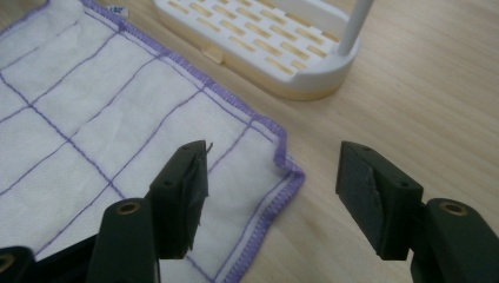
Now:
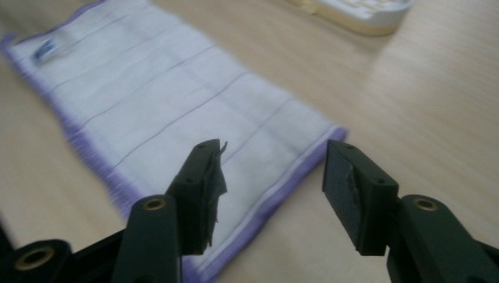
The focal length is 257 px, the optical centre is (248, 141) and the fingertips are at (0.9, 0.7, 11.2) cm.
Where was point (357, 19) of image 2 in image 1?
[275, 80]
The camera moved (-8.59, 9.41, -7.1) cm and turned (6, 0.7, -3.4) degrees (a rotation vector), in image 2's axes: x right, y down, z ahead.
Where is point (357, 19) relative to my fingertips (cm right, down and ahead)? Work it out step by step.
Match in image 1: (275, 80)
Lens distortion: small
Corrected for the turn = (275, 80) rotated by (-6, -0.7, 3.4) degrees = (274, 109)
Shift in y = 109 - 19 = 90 px
Pixels from centre = 109 - 141 = -32 px
Depth = (focal length * move down - pixels from centre * move ahead) / shift = (257 * 9.41 - (-32) * (-7.1)) / 90 = (2418.37 - 227.2) / 90 = 2191.17 / 90 = 24.3 cm
Right of the camera = (x - centre x) * depth / focal length = (357 - 248) * 24.3 / 257 = 10.3 cm
Down from the camera = (y - centre y) * depth / focal length = (19 - 141) * 24.3 / 257 = -11.5 cm
From the fingertips = (right, down, depth) - fingertips = (10.3, -11.5, 24.3) - (0.9, 0.7, 11.2) = (9.4, -12.2, 13.1) cm
Between the fingers? no
